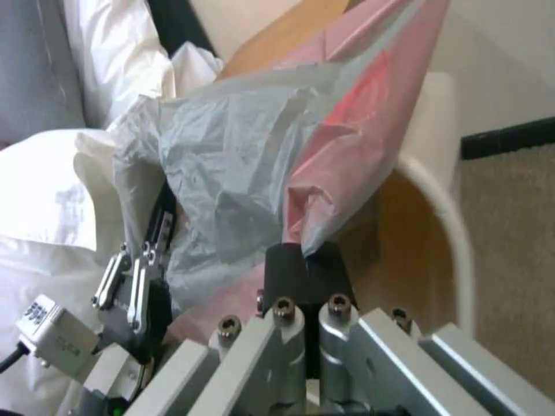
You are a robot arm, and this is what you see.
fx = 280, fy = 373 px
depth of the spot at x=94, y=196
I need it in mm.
407
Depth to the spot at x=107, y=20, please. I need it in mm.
663
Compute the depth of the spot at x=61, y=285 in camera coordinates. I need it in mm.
469
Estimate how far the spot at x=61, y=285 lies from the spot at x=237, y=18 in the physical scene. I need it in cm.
63.0
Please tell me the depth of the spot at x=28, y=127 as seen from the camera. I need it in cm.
61.8
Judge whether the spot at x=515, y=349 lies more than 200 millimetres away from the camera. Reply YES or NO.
YES
